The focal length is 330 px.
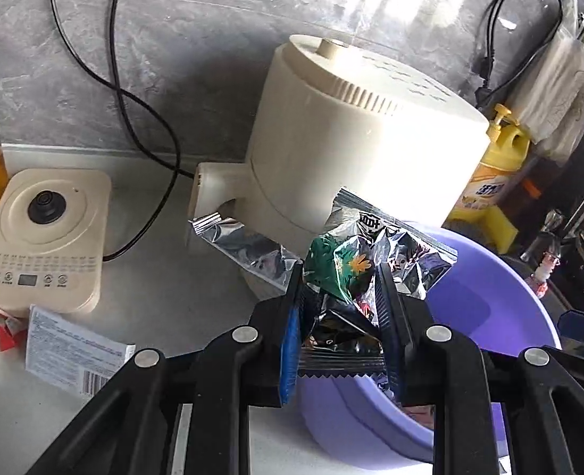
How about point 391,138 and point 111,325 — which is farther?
point 111,325

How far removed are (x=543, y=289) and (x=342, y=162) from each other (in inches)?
17.78

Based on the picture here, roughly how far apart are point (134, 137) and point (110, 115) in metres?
0.045

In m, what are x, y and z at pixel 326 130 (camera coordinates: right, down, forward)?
(0.023, -0.071, 0.210)

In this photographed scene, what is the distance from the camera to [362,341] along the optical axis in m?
0.112

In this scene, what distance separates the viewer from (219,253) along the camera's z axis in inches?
15.42

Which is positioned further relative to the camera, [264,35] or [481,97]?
[481,97]

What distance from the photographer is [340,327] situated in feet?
0.370

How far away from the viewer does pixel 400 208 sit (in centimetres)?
25.1

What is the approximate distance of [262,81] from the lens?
382 mm

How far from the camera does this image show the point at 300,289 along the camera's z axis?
0.366 ft

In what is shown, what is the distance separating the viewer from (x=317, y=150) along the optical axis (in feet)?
0.728

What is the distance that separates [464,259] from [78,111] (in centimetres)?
47.7

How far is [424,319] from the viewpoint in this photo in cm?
8.8

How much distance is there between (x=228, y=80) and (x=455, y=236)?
31.6 centimetres

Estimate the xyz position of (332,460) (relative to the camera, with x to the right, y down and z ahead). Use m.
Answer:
(0.027, 0.204, 0.246)

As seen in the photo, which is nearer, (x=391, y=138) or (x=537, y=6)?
(x=391, y=138)

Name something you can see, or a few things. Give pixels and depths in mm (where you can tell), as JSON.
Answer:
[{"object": "cream hotplate", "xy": [41, 244]}, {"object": "cream air fryer", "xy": [366, 147], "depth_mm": 210}, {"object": "purple bucket", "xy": [487, 308], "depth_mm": 258}, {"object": "white box", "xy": [73, 350]}, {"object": "red scrap", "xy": [5, 331]}]
